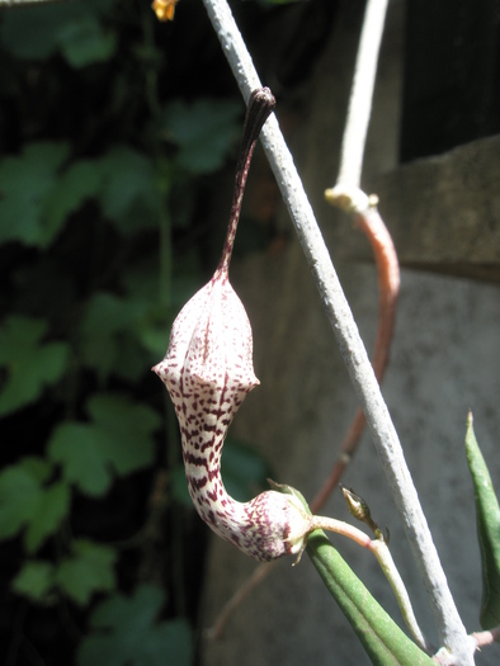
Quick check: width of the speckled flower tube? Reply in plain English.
Approximately 1.3 cm.
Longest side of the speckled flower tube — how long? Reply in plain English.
I'd put the speckled flower tube at 6.8 cm.
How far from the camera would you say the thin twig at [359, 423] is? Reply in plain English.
Its depth is about 20.5 cm.
